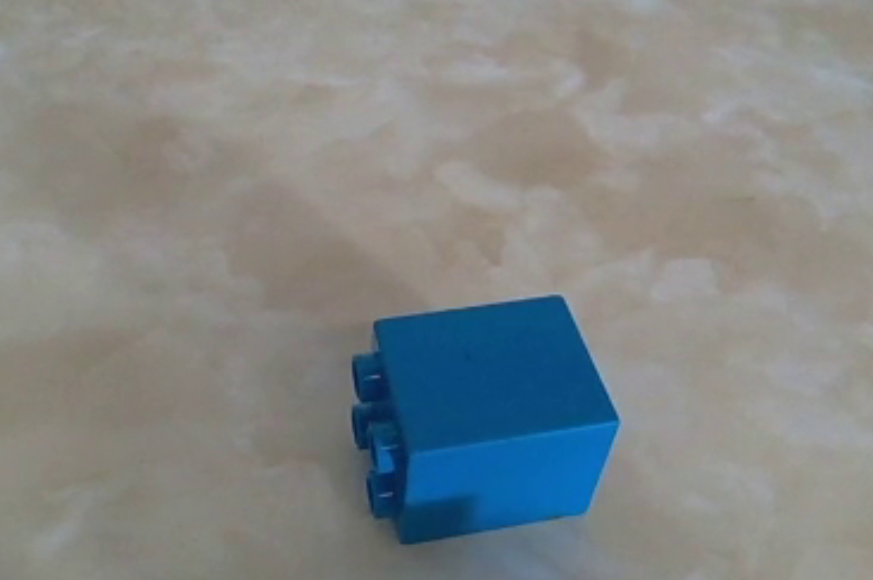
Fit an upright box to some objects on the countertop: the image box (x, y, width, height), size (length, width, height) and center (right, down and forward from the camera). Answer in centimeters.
- blue toy brick: [352, 295, 266, 247], [4.2, 3.2, 3.2], [0.6, 2.7, 18.1] cm

